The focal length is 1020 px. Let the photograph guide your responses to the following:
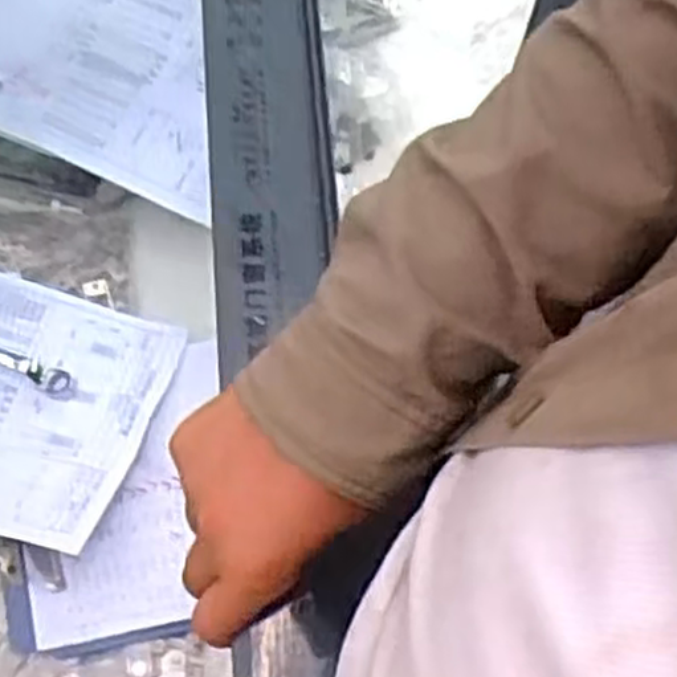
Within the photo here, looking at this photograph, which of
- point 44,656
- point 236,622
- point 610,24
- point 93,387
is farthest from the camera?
point 93,387

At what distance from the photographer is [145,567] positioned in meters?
0.708

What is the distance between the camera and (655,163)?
0.368 meters

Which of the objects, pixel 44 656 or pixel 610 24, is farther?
pixel 44 656

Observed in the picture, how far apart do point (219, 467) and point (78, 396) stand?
36.4 cm

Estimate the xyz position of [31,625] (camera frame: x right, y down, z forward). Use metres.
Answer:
(-0.215, 0.201, 0.689)

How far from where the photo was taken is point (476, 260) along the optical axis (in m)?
0.382

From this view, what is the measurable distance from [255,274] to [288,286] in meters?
0.017

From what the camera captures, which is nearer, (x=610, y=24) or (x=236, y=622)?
(x=610, y=24)

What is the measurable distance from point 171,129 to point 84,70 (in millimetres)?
84

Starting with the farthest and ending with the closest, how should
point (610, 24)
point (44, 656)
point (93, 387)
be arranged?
point (93, 387), point (44, 656), point (610, 24)

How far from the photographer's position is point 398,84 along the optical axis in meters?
0.864

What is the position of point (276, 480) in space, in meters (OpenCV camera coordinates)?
(-0.025, 0.058, 0.409)

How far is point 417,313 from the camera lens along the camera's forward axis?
384mm

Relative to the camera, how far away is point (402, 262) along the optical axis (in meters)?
0.389

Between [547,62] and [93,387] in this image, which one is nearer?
[547,62]

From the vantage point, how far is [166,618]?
2.299 ft

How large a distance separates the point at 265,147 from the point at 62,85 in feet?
1.074

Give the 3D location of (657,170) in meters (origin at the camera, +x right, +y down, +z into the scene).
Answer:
(0.110, -0.057, 0.368)

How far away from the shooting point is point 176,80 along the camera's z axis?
820mm

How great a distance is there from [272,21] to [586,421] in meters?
0.366

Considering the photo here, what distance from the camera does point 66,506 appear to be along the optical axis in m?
0.687

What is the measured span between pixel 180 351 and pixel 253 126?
27.2 cm
